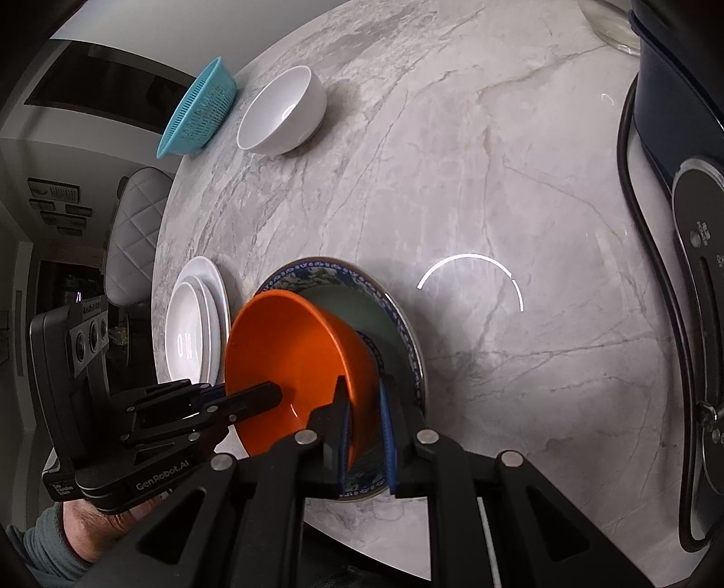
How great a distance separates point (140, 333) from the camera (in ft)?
8.420

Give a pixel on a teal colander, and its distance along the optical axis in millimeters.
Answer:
[198,106], 320 millimeters

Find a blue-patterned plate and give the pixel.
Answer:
(398,326)

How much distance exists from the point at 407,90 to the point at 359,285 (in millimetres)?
190

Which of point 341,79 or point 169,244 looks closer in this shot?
point 341,79

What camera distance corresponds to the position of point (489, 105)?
0.477 ft

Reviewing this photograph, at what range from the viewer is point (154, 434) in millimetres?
104

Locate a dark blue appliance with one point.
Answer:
[679,180]

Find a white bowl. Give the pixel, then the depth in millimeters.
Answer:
(283, 111), 247 millimeters

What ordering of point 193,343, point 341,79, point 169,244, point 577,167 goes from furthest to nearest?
point 169,244
point 193,343
point 341,79
point 577,167

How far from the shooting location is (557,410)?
0.120 meters

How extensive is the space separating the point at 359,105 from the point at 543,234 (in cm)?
20.4

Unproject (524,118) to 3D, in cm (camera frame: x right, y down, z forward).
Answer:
(11.1, -13.5, 13.2)

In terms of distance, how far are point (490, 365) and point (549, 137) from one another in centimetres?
15.5

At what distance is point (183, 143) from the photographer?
0.369m

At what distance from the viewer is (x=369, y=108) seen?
205mm

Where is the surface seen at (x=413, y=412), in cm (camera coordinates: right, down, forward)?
(1.9, 3.8, 10.0)

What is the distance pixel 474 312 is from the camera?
5.99 inches

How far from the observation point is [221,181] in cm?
35.0

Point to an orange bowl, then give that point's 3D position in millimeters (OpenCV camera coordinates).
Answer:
(289,357), at (-49, 29, 176)

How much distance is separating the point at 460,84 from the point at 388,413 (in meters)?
0.241
